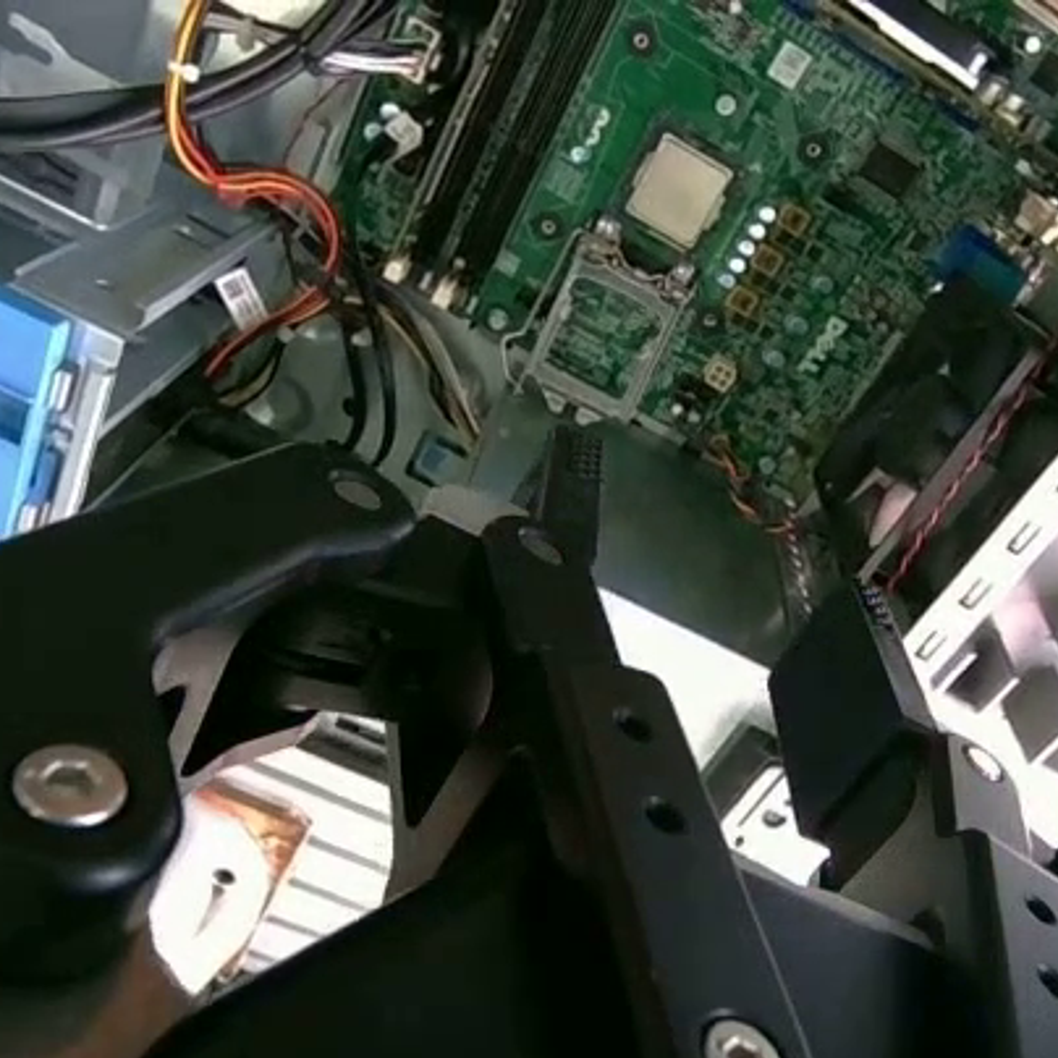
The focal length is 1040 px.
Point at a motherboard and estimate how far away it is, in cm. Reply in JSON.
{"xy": [697, 208], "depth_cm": 40.0}
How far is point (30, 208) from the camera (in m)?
0.317
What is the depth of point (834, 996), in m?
0.081
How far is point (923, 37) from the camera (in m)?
0.309
